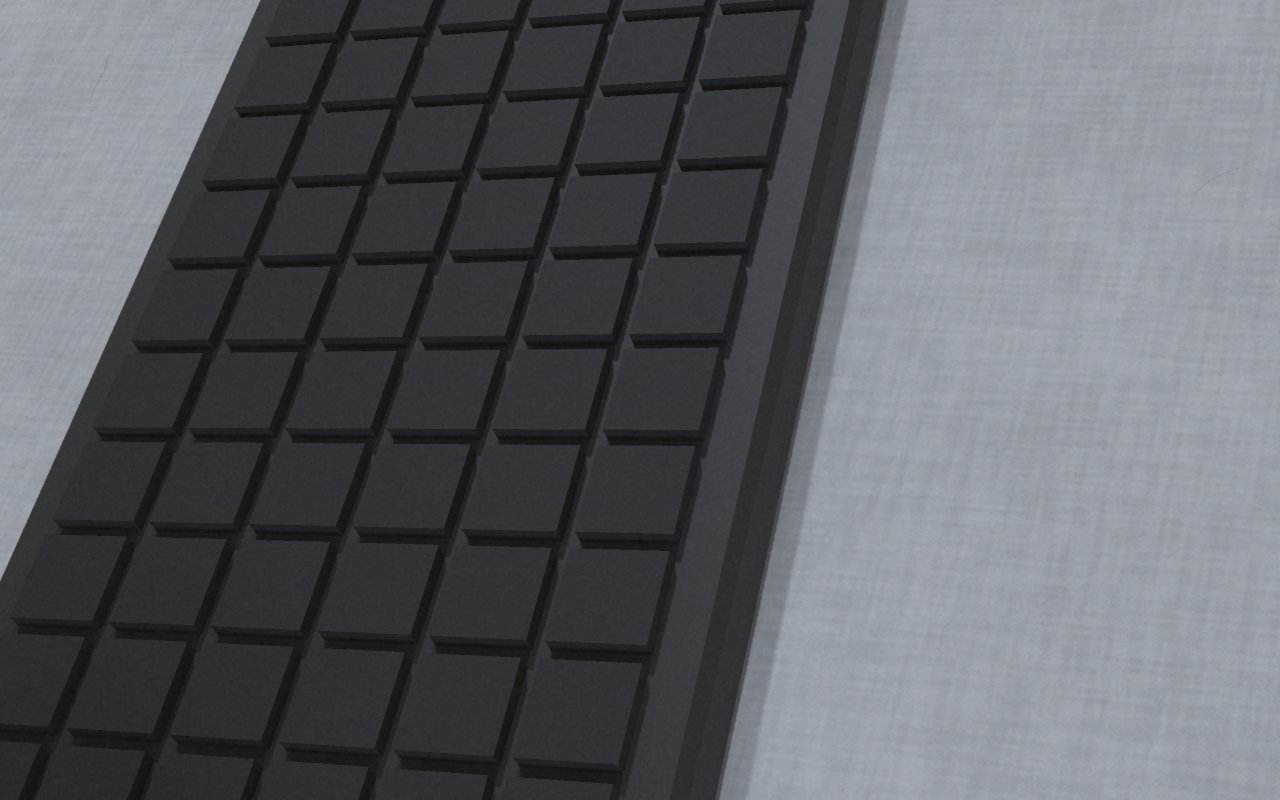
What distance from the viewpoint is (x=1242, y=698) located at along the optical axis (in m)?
0.29

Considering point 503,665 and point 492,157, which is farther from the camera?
point 492,157

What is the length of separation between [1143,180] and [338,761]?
161mm

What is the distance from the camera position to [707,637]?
0.30 metres

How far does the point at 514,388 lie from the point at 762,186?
0.180 feet

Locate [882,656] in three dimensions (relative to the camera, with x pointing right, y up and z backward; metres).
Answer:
(0.036, -0.038, -0.308)

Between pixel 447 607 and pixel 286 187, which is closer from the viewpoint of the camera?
pixel 447 607

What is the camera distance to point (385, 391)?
34.7 cm

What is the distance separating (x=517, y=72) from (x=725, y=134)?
0.157ft

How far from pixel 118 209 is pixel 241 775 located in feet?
0.51

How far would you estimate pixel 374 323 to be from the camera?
357 mm

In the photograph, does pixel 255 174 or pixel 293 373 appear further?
pixel 255 174

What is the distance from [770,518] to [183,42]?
7.77 inches

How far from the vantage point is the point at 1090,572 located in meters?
0.31

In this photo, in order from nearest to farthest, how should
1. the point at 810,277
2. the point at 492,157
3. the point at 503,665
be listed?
the point at 503,665 < the point at 810,277 < the point at 492,157

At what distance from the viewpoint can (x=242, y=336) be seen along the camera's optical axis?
1.195ft

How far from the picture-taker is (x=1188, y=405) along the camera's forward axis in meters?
0.32

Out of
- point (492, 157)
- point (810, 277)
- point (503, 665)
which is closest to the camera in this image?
point (503, 665)

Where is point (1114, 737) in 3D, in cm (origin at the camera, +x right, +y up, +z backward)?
(6.6, -4.7, -28.9)

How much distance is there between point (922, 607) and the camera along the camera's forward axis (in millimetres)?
311

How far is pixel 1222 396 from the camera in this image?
1.042 feet

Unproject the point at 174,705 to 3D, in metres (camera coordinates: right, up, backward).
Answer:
(-0.072, -0.047, -0.323)

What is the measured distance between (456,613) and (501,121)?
10.4cm
